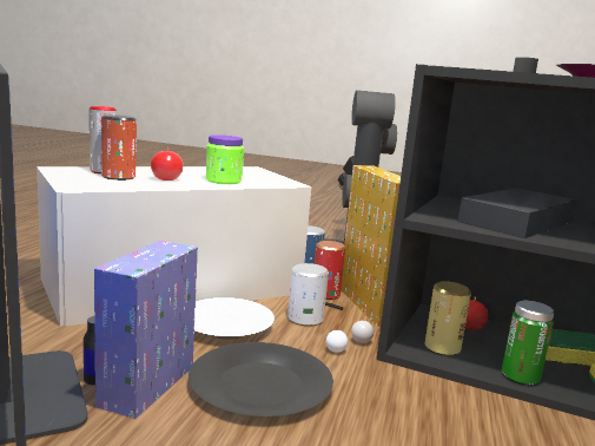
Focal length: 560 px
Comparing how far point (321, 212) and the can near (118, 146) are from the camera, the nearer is the can near (118, 146).
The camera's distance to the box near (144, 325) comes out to 75.5 cm.
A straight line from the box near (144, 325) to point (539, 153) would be 80.2 cm long.
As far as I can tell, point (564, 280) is 111.0 cm from the camera.
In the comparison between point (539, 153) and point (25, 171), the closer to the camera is point (539, 153).
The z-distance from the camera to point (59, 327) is 102.3 cm.
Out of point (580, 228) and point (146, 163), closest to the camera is point (580, 228).
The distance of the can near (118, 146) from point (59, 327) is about 35.6 cm.
